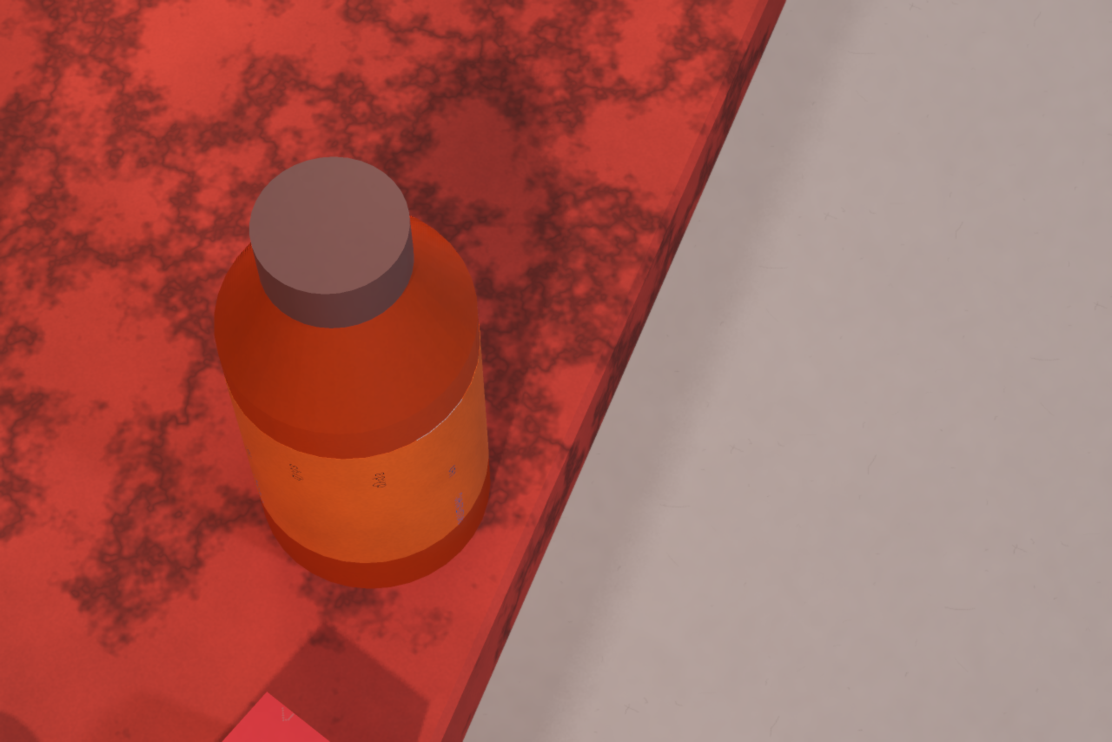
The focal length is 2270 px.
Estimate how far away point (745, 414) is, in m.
1.46
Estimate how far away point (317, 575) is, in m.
0.51
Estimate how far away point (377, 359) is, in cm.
43.6
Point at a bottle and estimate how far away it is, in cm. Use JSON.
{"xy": [356, 376], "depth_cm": 43.7}
